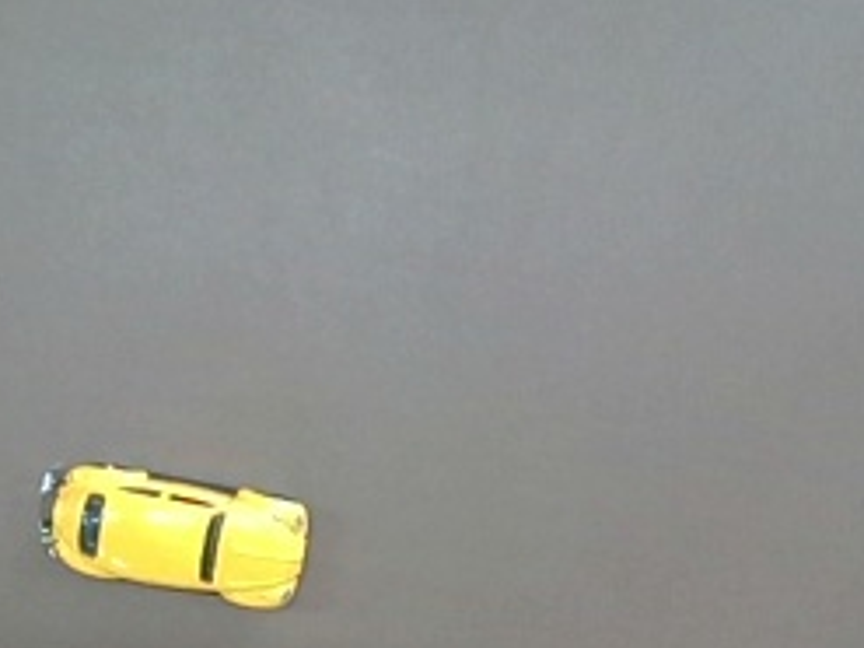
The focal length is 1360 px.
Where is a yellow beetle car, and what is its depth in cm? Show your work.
Pixel: (113, 523)
Edges: (44, 508), (302, 559)
Span in the image = √((302 - 44)² + (559 - 508)²) = 263 px
Actual span ≈ 10.9 cm
Distance from the camera = focal length × actual span / span in the image = 1360 × 10.9 / 263 = 56.4 cm
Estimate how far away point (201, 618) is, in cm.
58.9
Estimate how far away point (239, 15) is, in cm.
55.6
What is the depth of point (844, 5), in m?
0.563
